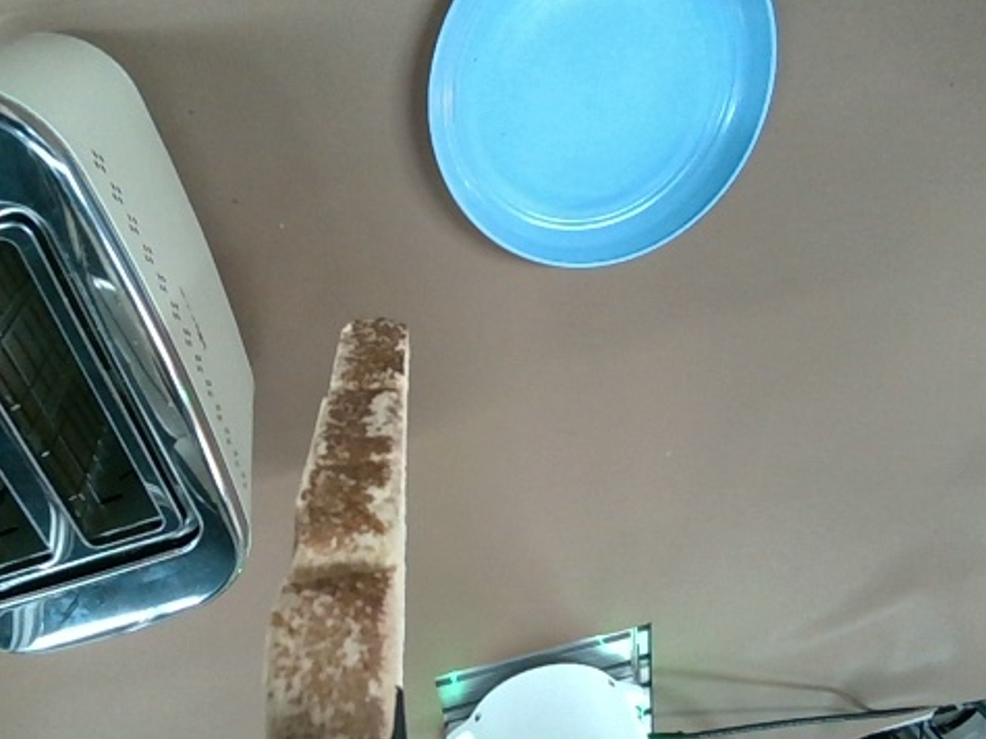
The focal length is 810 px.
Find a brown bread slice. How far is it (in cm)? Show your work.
Pixel: (337, 607)
Endpoints: (271, 616), (404, 620)
Apparent size = √((404 − 271)² + (620 − 616)²) = 133 px
Actual size ≈ 2.2 cm
Depth = focal length × actual size ÷ apparent size = 810 × 2.2 ÷ 133 = 13.4 cm
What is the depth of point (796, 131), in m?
0.49
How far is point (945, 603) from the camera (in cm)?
75.8
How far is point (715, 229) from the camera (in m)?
0.52
